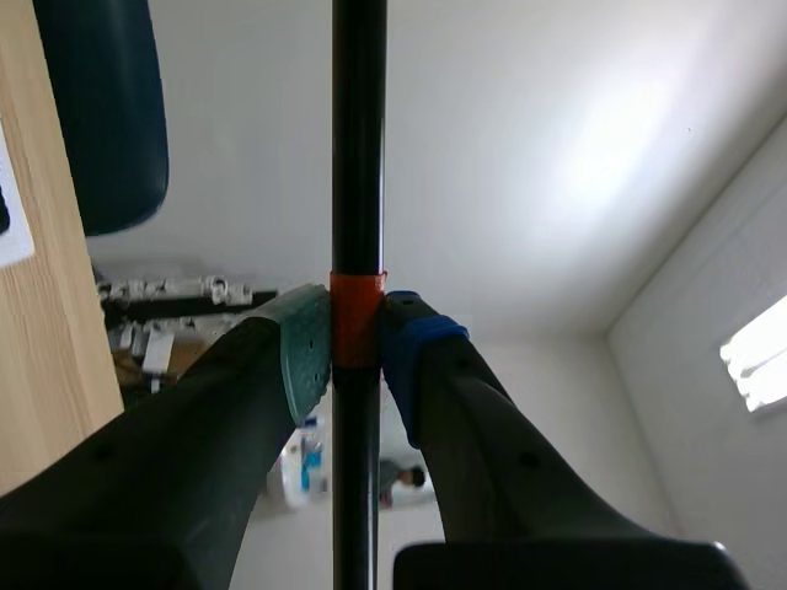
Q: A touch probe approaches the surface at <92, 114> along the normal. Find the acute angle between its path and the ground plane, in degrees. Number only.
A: 31
